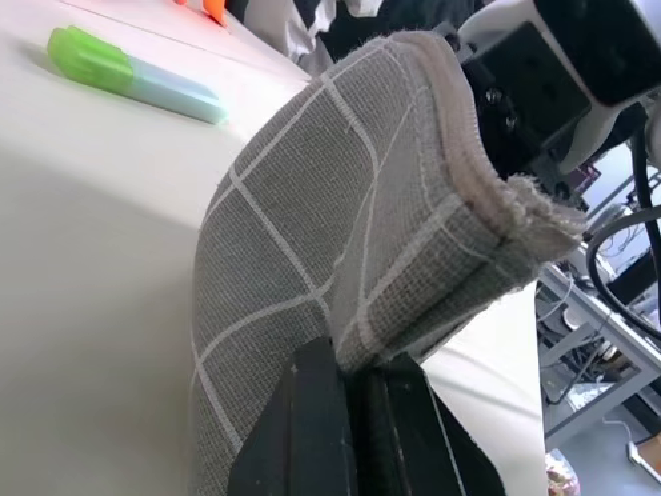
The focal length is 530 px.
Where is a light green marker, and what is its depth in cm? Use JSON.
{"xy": [85, 59], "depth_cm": 26.0}
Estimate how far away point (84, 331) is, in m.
0.151
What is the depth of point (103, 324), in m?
0.158
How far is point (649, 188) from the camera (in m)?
0.263
